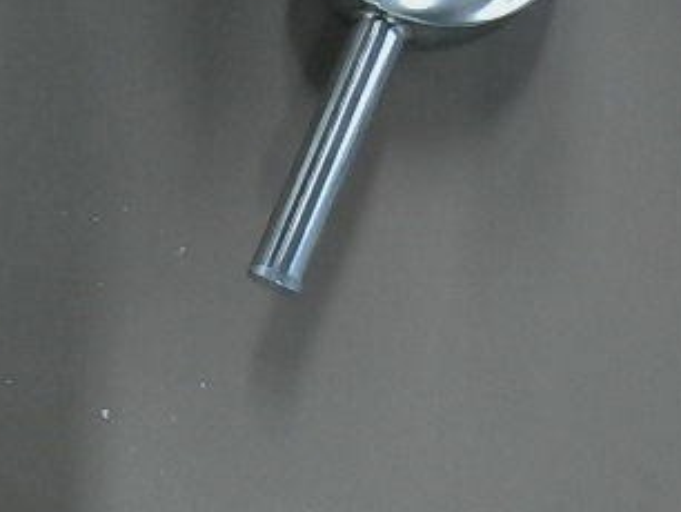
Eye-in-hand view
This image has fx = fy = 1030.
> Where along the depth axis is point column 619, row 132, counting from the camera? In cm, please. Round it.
40 centimetres.
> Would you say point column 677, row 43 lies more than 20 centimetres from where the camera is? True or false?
True.
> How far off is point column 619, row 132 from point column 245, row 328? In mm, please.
158 millimetres.
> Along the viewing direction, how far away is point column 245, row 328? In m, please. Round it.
0.38 metres.
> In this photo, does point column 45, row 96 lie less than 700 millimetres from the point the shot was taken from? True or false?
True.
